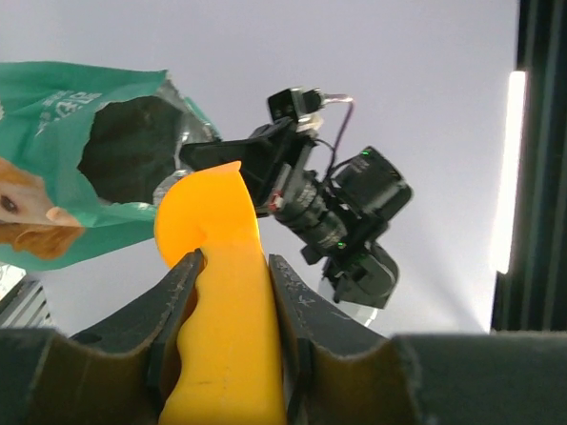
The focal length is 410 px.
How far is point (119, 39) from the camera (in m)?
0.694
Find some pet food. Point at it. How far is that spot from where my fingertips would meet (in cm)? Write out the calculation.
Where the fingertips would meet: at (233, 258), depth ~ 14.9 cm
Pet food: at (9, 159), depth ~ 29.3 cm
Ahead = object depth - fingertip depth = 29.3 - 14.9 = 14.4 cm
Right of the fingertips ~ -16.4 cm
Down from the fingertips ~ -5.2 cm
Distance = sqrt(ahead**2 + right**2 + down**2) = sqrt(14.4**2 + (-16.4)**2 + (-5.2)**2) = 22.4 cm
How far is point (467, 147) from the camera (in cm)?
78.6
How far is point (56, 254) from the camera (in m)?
0.314
